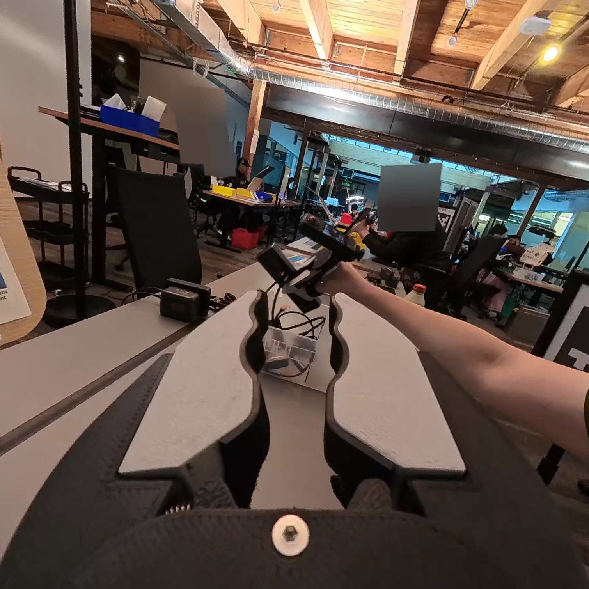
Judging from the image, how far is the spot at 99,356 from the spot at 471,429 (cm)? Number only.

58.7

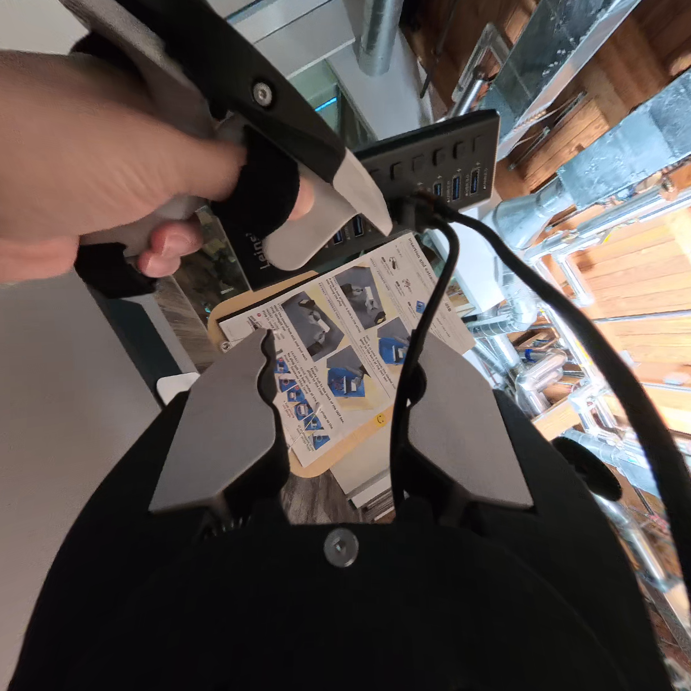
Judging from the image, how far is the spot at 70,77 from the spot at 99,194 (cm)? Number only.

3.3

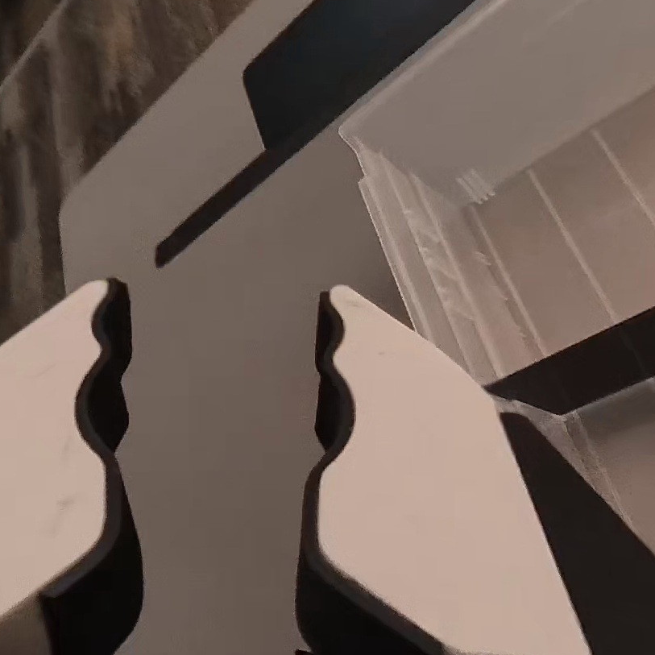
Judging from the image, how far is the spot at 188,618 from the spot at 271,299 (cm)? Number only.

22.8

